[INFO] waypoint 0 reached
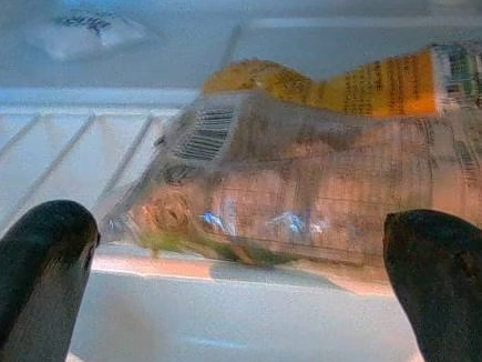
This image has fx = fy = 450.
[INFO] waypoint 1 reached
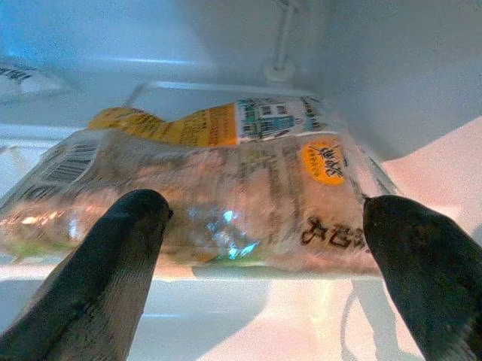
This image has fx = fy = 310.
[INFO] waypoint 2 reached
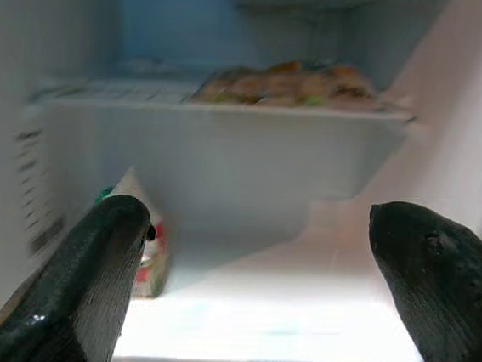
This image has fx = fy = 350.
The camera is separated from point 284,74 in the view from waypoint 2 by 31.6 cm.
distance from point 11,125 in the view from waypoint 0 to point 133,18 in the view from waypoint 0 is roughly 12.9 cm
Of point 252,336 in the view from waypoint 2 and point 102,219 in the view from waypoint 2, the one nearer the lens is point 102,219 in the view from waypoint 2.
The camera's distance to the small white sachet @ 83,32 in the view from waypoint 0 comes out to 27.7 cm.
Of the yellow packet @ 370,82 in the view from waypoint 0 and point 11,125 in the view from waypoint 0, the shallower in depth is the yellow packet @ 370,82 in the view from waypoint 0.
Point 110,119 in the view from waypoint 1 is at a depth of 16.4 cm.
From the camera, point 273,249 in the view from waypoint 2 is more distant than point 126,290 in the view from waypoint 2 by 33.2 cm.
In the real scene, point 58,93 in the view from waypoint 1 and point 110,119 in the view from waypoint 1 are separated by 12.8 cm, point to point.
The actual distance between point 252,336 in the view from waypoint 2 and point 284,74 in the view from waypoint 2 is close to 23.6 cm.
